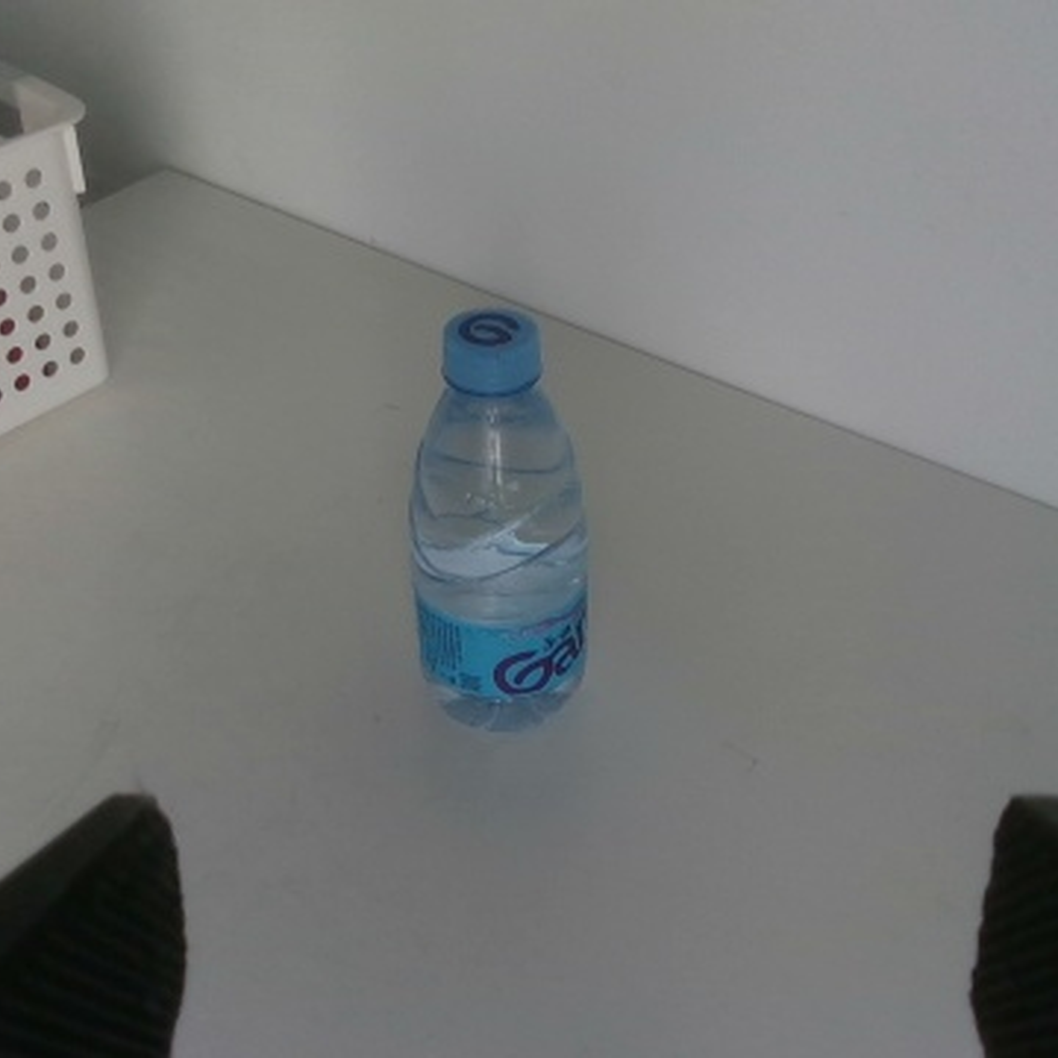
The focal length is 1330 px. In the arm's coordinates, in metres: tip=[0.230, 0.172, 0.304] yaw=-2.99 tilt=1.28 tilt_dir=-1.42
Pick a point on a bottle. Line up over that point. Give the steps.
Bottle: at (509, 530)
Spot straight below the gripper: below the image
Offset right in the image ~ -0.010 m
Offset up in the image ~ 0.277 m
Image right, in the arm's axes = (cos(yaw), sin(yaw)) = (cos(-2.99), sin(-2.99)) = (-0.989, -0.151)
Image up, in the arm's axes = (-sin(yaw), cos(yaw)) = (0.151, -0.989)
Move = offset right * image right + offset up * image up = -0.010 * (-0.989, -0.151) + 0.277 * (0.151, -0.989) = (0.052, -0.272) m
Target = tip + move = (0.230, 0.172) + (0.052, -0.272) = (0.282, -0.100) m
Distance to move = sqrt(0.052**2 + (-0.272)**2) = 0.277 m
Lined up to begin with (within 0.02 m)? 0.277 >= 0.02, so no
